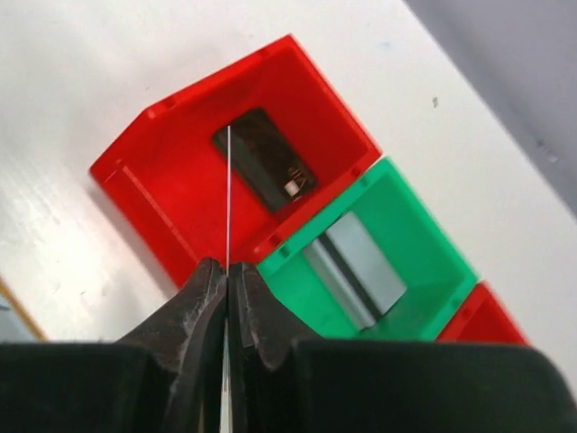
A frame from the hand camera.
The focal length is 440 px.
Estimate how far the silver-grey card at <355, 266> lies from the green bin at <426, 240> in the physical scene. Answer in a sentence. I get 5.8cm.
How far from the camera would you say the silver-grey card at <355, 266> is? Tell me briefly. 36.9cm.
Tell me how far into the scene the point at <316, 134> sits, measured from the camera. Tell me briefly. 36.1cm or so.
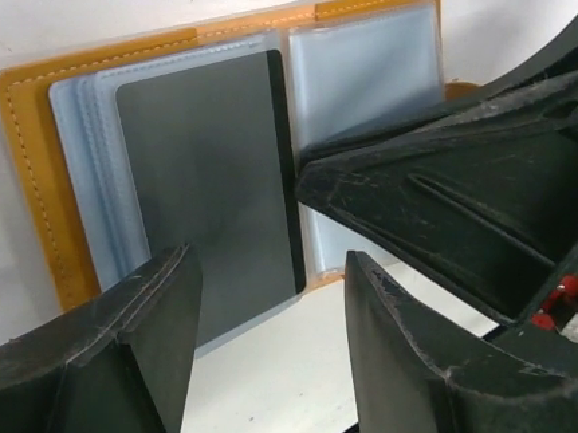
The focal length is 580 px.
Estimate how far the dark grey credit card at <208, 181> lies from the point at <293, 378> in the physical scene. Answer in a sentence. I get 10.0cm.
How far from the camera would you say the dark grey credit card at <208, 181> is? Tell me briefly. 17.5cm.
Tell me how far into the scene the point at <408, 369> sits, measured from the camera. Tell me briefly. 7.5cm or so.
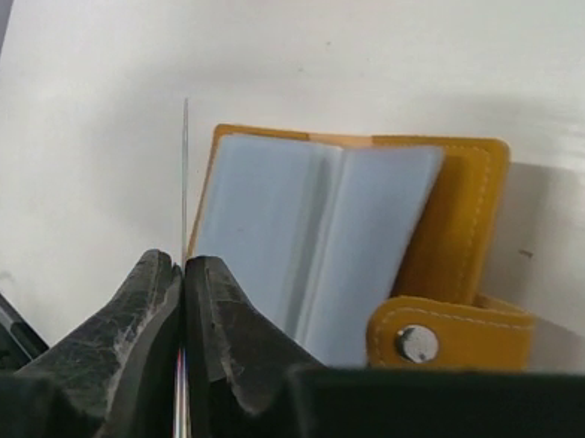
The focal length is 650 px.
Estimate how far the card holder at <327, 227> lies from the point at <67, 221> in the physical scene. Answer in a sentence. I get 24.9cm.
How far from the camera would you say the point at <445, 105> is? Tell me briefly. 21.9cm.
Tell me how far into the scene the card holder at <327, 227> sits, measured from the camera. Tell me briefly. 24.1cm or so.
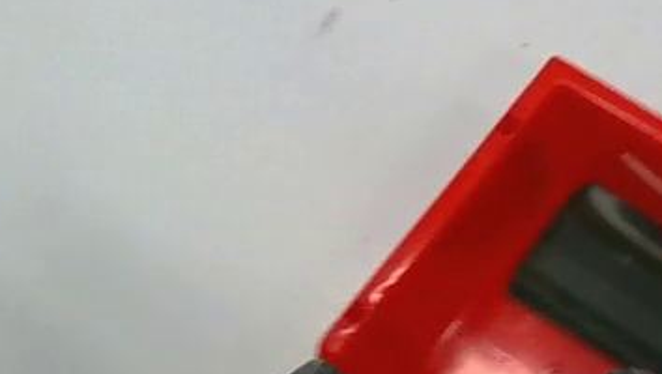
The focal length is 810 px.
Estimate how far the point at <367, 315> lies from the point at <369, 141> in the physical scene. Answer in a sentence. I get 13.6cm.
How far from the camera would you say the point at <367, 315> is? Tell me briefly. 28.4cm.
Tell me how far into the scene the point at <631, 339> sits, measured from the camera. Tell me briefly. 31.3cm or so.
